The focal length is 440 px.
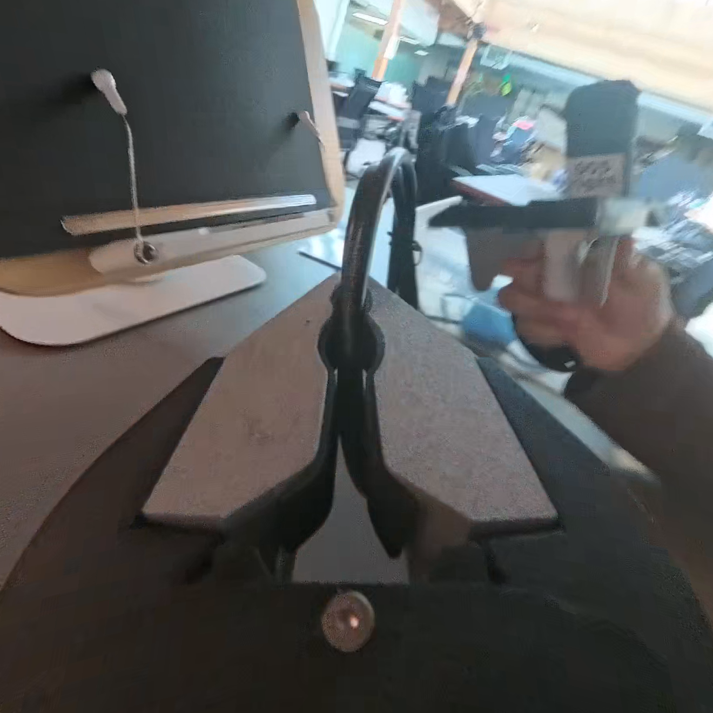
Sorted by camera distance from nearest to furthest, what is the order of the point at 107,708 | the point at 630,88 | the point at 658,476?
the point at 107,708 → the point at 630,88 → the point at 658,476

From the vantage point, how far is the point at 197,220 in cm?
26.1

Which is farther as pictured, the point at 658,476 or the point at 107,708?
the point at 658,476

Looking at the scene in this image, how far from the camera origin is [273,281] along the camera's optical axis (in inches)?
17.37

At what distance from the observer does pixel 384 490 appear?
0.241 ft

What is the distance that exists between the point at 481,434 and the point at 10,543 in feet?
0.661

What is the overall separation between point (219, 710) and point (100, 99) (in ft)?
0.847

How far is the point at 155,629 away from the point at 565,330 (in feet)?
1.049

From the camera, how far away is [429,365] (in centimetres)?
9.4

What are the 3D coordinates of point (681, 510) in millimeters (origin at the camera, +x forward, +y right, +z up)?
(348, 249, -115)

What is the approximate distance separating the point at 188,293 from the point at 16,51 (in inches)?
8.03

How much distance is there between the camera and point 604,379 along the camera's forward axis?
344 mm

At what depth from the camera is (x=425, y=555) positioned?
0.076 m

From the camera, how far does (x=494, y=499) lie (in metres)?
0.070

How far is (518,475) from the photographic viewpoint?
0.240 feet

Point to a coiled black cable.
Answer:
[364, 223]

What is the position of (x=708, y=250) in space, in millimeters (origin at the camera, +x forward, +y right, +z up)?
(4848, 3968, 1228)

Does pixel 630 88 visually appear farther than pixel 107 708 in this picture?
Yes
